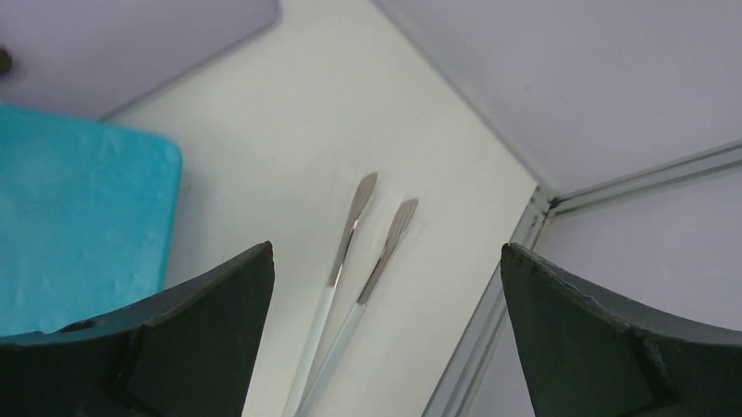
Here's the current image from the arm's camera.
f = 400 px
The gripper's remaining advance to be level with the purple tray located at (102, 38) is 29.8 cm.
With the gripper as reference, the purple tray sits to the left.
